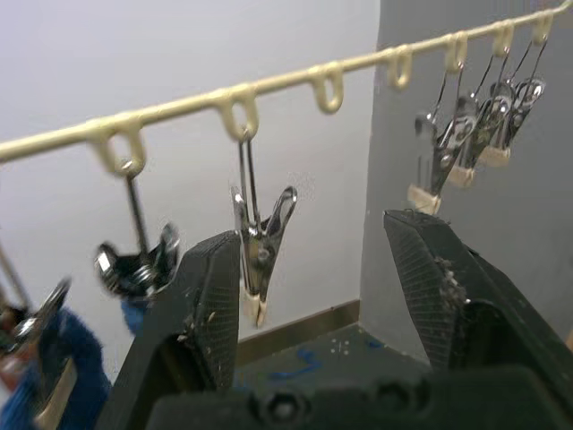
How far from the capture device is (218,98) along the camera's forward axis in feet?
0.454

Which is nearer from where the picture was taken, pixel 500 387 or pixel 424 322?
pixel 500 387

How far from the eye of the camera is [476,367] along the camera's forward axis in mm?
68

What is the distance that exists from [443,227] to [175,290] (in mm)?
64

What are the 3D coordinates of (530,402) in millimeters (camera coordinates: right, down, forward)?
(33, 26, 48)

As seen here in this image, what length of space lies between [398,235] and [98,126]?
0.105 meters

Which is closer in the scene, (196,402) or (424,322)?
(196,402)

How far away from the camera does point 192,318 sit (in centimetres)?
6.8

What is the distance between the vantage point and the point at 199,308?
0.229 ft

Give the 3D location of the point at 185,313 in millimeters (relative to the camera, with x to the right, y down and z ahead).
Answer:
(-20, 20, 69)

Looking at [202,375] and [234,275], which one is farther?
[234,275]

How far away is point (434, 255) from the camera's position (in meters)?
0.075

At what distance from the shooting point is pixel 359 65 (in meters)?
0.178

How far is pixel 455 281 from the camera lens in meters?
0.068

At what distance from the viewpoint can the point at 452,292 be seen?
0.067 meters

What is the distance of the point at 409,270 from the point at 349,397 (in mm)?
42

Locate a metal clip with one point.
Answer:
(260, 242)
